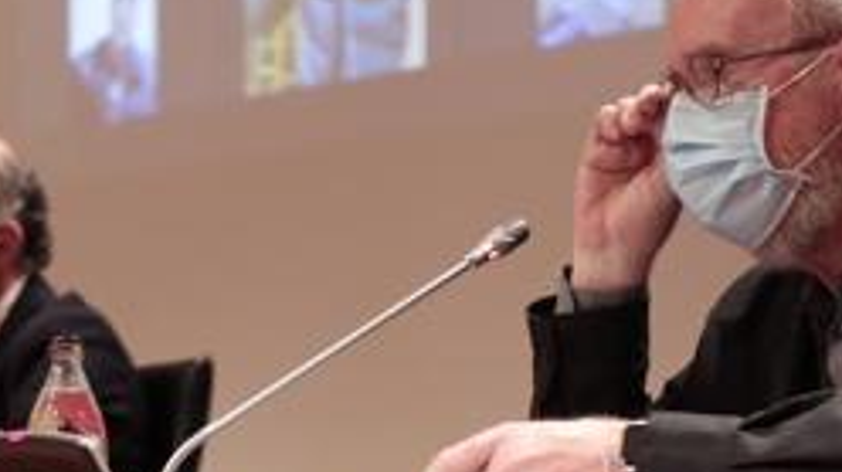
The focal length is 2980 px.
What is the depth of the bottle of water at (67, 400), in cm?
257.1
